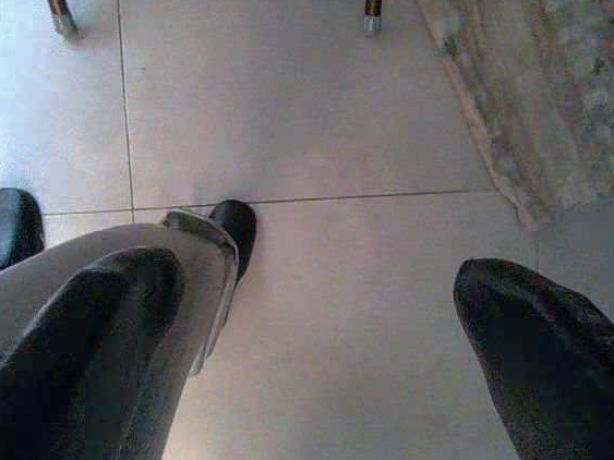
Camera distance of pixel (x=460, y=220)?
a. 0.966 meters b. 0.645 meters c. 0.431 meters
b
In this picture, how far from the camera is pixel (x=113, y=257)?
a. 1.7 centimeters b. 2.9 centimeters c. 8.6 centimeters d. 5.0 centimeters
c
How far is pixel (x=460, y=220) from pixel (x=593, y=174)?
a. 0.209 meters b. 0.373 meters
a
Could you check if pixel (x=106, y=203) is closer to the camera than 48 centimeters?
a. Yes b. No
b
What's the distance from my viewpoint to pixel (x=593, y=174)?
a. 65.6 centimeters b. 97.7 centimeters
a
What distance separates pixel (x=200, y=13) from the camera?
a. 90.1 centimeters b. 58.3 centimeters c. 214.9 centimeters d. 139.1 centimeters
b
